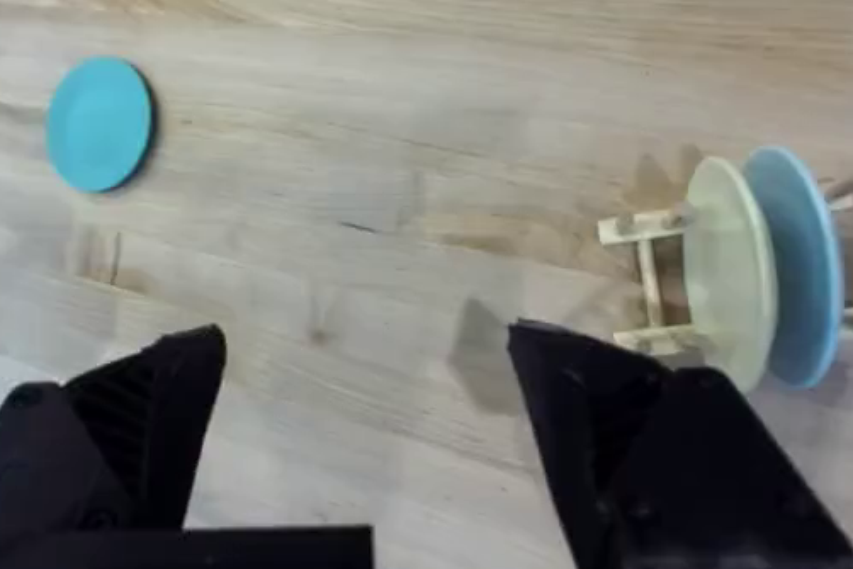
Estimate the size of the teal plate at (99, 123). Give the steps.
Real span ≈ 11.6 cm
Edges: (101, 56), (101, 192)
Span in the image = 192 - 56 = 136 px
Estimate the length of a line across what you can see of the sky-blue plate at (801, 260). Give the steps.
Real span ≈ 10.0 cm
Edges: (783, 150), (815, 382)
Span in the image = √((815 - 783)² + (382 - 150)²) = 234 px
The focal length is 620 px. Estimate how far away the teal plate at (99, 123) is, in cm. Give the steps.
Depth = focal length × real span / span in the image = 620 × 11.6 / 136 = 52.9 cm
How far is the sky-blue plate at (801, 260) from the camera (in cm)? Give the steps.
Depth = focal length × real span / span in the image = 620 × 10.0 / 234 = 26.5 cm
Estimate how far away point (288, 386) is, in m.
0.463
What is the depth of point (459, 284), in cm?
41.6
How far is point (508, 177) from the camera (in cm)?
40.6
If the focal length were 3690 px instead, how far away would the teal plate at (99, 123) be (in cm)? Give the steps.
Depth = focal length × real span / span in the image = 3690 × 11.6 / 136 = 314.7 cm
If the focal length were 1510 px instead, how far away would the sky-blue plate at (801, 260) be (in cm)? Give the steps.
Depth = focal length × real span / span in the image = 1510 × 10.0 / 234 = 64.5 cm
